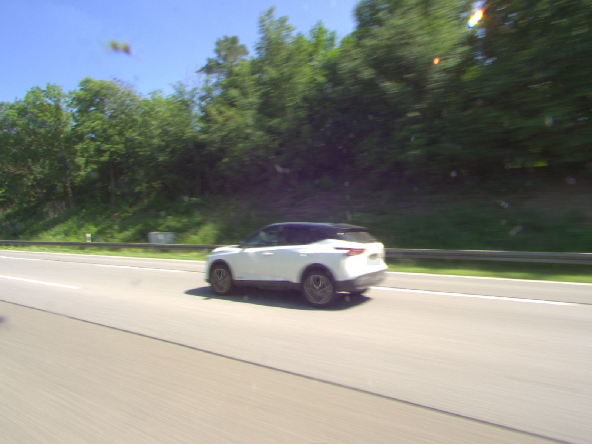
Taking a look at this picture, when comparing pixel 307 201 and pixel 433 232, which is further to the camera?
pixel 307 201

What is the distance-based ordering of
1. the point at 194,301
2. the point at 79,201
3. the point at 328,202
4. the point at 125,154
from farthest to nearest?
the point at 79,201
the point at 125,154
the point at 328,202
the point at 194,301

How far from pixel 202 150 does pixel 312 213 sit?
1264 cm

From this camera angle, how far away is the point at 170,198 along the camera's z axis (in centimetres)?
3706

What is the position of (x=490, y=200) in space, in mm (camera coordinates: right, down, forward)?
(9758, -1054, 17730)

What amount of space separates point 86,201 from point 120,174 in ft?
20.2

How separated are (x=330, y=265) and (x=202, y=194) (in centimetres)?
2720

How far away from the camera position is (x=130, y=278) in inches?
452

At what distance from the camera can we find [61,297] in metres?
8.38

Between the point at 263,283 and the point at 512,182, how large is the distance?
1503 centimetres

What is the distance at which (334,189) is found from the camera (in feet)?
81.5

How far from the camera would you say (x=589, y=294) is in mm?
7886

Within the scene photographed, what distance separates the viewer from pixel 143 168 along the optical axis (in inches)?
1520

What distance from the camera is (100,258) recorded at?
65.5 feet

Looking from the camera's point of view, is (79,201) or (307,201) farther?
(79,201)

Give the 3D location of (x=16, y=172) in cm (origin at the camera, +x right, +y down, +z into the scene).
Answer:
(-3429, -575, 4697)

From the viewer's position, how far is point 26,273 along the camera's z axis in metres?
13.3

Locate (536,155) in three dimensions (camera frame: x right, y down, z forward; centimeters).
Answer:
(1265, -333, 1841)

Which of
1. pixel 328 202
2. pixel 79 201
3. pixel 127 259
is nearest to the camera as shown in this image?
pixel 127 259

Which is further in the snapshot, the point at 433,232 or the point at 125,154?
the point at 125,154

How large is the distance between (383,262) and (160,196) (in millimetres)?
34114

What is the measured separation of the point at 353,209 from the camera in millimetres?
21568

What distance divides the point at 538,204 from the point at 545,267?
4635 mm
